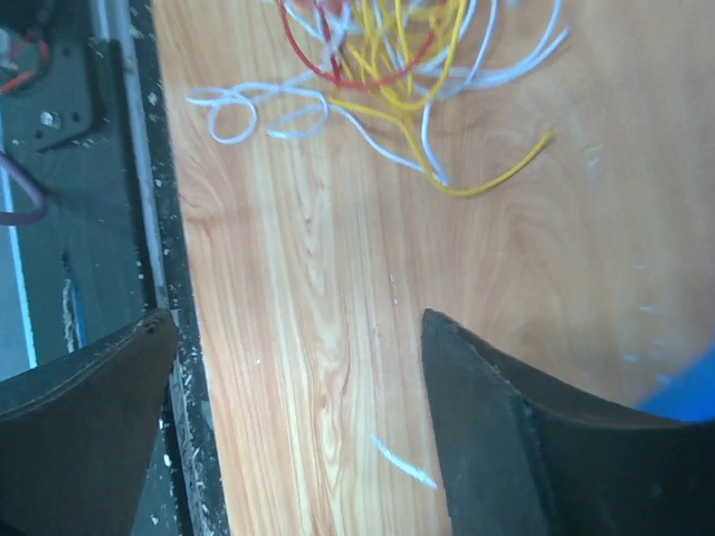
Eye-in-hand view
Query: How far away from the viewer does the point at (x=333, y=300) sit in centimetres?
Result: 22.5 cm
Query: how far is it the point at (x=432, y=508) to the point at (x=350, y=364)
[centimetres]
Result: 7.1 cm
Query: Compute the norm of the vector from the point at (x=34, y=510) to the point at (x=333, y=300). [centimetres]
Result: 16.0 cm
